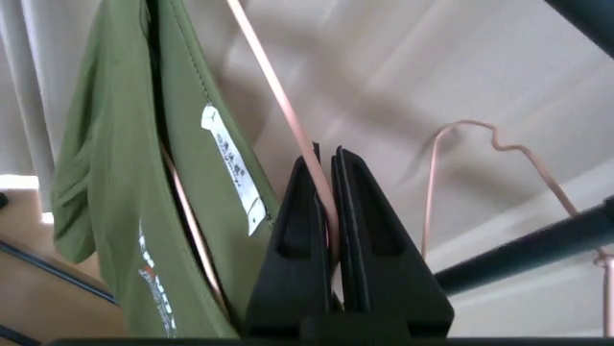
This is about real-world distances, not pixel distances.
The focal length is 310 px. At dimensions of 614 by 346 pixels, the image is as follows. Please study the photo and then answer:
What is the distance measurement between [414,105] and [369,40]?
0.114m

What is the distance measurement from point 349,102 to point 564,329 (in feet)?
2.277

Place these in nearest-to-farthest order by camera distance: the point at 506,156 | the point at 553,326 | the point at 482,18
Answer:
the point at 482,18 < the point at 506,156 < the point at 553,326

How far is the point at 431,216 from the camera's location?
616 millimetres

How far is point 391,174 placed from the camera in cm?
55.5

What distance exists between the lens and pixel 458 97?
0.416 meters

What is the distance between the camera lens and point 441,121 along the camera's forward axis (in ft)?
1.475

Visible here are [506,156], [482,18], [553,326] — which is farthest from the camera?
[553,326]

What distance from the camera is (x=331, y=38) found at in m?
0.397

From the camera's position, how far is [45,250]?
811 millimetres

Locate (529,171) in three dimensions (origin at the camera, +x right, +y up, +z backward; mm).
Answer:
(360, 2, -495)

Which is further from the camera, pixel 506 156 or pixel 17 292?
pixel 17 292

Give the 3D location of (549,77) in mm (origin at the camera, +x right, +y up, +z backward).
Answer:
(297, 116, -374)

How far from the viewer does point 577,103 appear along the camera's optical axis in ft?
1.291

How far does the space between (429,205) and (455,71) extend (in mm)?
275

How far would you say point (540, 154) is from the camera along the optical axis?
46.5cm

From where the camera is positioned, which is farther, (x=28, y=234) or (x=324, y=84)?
(x=28, y=234)

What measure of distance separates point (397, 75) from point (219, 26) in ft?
0.824

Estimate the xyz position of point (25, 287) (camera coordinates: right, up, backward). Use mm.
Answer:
(-695, -285, -759)

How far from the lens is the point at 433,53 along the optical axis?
1.239 ft

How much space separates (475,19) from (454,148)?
0.200 m

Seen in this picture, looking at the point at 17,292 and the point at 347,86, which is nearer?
the point at 347,86

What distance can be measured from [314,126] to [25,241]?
0.841 metres
